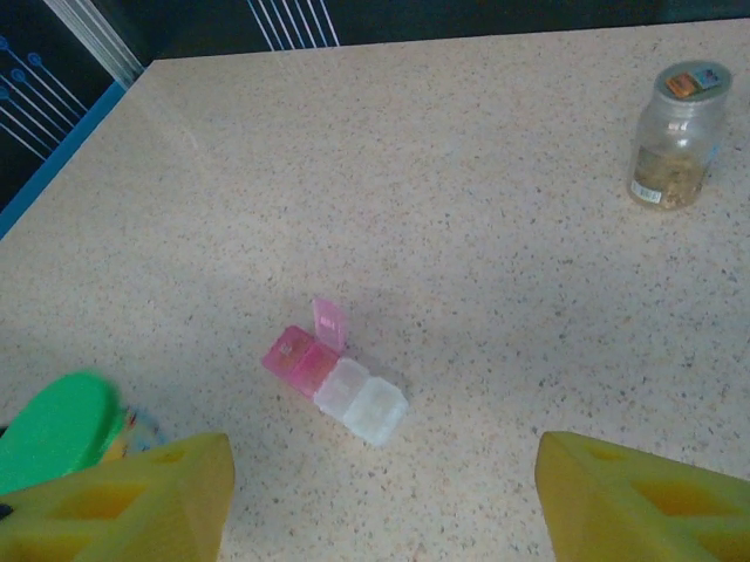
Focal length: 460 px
Relative position in the image: is the amber bottle located at [672, 136] right or left of the pill box located at [338, 384]?
Options: right | left
Answer: right
To get to the pill box located at [338, 384], what vertical direction in the photo does the amber bottle located at [672, 136] need to move in?
Options: up | down
Answer: down
